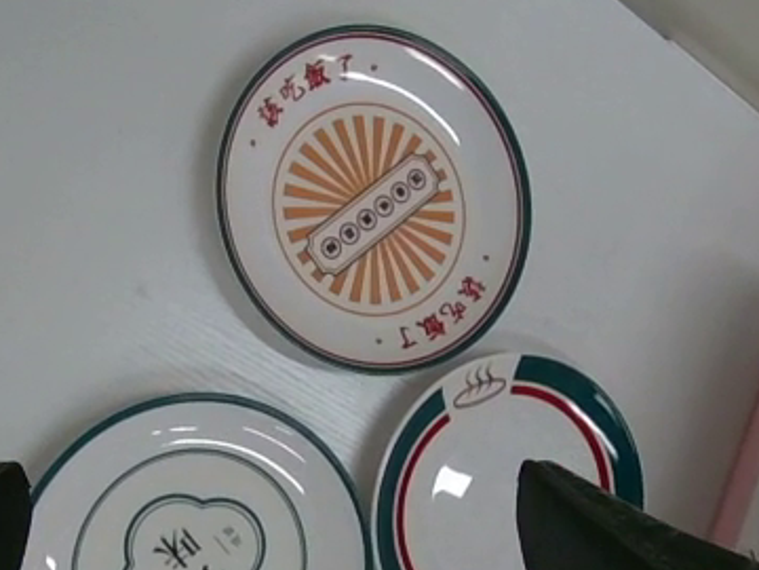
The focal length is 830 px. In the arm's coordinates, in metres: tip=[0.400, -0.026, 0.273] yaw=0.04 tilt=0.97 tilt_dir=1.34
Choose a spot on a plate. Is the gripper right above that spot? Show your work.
Plate: pixel (374, 207)
Where the gripper would land: (94, 440)
Error right in the picture ≈ 0.145 m
Error up in the picture ≈ 0.119 m
Picture right, in the arm's axes = (cos(yaw), sin(yaw)) = (cos(0.04), sin(0.04)) = (0.999, 0.040)
Picture up, in the arm's axes = (-sin(yaw), cos(yaw)) = (-0.040, 0.999)
Move = error right × picture right + error up × picture up = 0.145 × (0.999, 0.040) + 0.119 × (-0.040, 0.999) = (0.140, 0.125) m
Goal = tip + move = (0.400, -0.026) + (0.140, 0.125) = (0.540, 0.099) m
Length of the move = √(0.140² + 0.125²) = 0.188 m
Lined up (within 0.02 m)? 0.188 ≥ 0.02, so no
